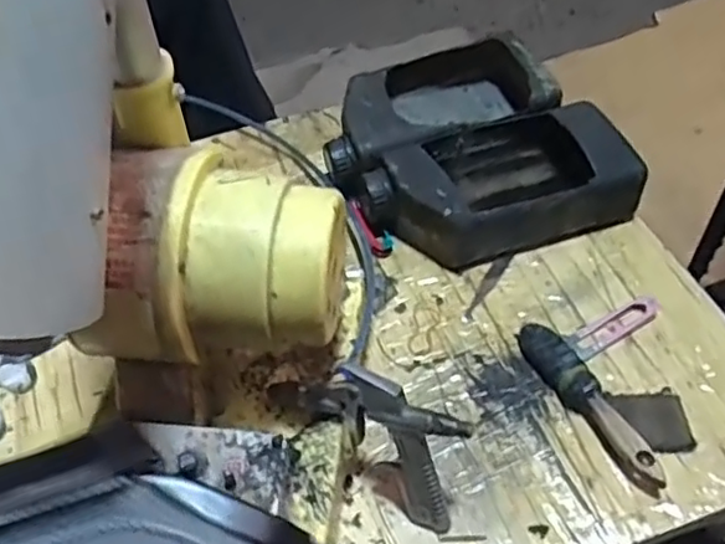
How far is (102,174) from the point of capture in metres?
0.26

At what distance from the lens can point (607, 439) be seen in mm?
511

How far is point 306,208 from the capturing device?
1.295 feet

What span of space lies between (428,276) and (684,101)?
1271 millimetres

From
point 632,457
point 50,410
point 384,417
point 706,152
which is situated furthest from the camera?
point 706,152

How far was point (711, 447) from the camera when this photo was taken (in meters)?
0.52

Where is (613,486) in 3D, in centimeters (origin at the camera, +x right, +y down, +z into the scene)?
(17.0, 14.5, 50.0)

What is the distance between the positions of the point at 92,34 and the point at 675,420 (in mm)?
460

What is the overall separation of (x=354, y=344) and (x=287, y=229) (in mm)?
152

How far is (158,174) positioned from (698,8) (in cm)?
155.9

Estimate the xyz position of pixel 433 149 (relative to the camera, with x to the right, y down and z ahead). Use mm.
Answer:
(65, -111, 669)

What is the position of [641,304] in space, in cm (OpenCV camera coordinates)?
(22.4, 2.6, 59.4)

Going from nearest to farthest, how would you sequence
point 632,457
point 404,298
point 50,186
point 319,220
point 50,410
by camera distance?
point 50,186 → point 319,220 → point 632,457 → point 50,410 → point 404,298

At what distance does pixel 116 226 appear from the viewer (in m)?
0.37

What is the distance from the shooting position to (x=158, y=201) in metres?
0.38

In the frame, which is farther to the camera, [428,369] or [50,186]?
[428,369]

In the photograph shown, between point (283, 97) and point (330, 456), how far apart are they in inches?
47.94

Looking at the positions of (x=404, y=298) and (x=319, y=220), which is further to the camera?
(x=404, y=298)

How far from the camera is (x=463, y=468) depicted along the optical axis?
515 mm

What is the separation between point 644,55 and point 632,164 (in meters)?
1.20

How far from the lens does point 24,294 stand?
25.3cm

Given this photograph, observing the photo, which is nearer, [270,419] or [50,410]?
[270,419]

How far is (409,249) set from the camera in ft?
2.12
